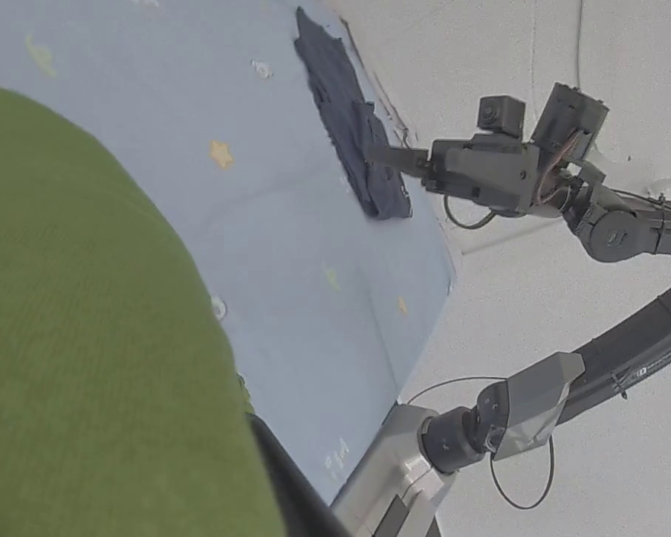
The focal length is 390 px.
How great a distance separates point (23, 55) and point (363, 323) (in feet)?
1.826

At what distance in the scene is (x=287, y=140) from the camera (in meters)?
0.565

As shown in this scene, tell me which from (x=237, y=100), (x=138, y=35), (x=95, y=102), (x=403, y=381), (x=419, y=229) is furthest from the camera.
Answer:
(x=419, y=229)

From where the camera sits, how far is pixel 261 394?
0.392 m

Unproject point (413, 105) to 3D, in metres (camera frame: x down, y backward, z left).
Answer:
(-0.431, -1.023, -0.230)

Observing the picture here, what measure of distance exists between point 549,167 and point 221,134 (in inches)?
14.19

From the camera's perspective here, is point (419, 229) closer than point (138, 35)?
No

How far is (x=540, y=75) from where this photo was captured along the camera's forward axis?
0.868 m

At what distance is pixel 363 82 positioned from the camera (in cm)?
95.5

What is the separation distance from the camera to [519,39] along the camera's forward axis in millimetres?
855

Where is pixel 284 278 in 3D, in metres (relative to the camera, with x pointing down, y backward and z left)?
(0.013, -0.471, 0.060)

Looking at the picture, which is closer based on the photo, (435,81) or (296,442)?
(296,442)

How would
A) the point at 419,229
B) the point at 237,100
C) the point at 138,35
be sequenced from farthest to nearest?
the point at 419,229 > the point at 237,100 > the point at 138,35

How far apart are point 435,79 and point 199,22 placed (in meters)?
0.703

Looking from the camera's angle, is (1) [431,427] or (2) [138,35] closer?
(2) [138,35]

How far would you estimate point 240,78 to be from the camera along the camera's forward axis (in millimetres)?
509

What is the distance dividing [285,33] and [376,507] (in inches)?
31.88

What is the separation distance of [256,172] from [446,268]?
691 millimetres

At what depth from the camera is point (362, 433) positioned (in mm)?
536

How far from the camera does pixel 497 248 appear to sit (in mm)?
1058

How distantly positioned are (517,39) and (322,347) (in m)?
0.879

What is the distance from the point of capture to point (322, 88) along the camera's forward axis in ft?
2.320

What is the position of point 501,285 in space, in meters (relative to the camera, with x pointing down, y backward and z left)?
(0.052, -1.081, -0.459)
